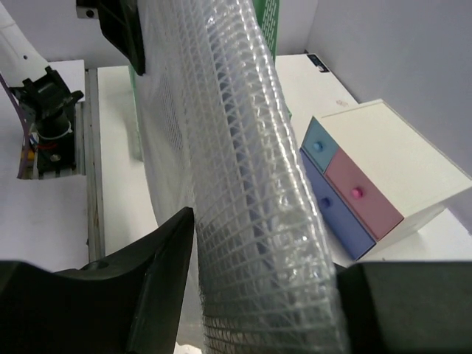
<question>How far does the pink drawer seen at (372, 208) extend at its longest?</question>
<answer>0.146 m.</answer>
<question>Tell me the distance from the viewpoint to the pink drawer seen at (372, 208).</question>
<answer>0.452 m.</answer>
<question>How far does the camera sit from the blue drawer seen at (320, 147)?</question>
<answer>0.525 m.</answer>
